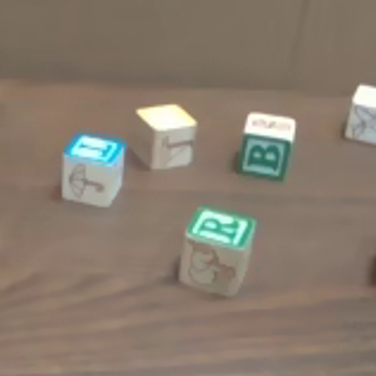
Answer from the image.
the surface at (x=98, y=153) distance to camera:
45.0 centimetres
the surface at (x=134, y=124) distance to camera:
51.3 centimetres
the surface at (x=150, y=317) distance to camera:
37.7 centimetres
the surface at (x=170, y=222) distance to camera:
45.4 centimetres
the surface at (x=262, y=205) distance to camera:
48.2 centimetres
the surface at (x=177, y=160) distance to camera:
50.7 centimetres
